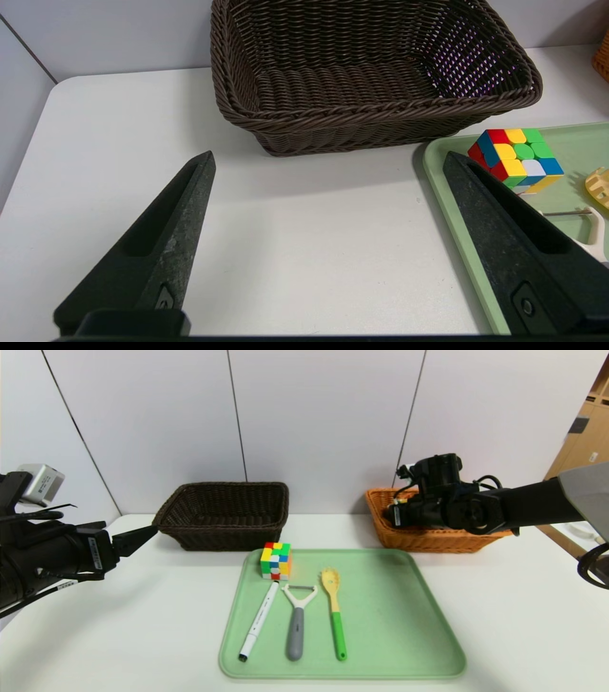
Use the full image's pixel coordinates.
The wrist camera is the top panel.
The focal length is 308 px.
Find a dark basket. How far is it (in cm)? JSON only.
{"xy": [371, 76], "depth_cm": 40.4}
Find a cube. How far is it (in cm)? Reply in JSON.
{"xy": [516, 159], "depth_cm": 28.2}
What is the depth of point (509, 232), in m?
0.082
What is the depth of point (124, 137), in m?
0.351
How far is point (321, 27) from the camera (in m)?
0.375
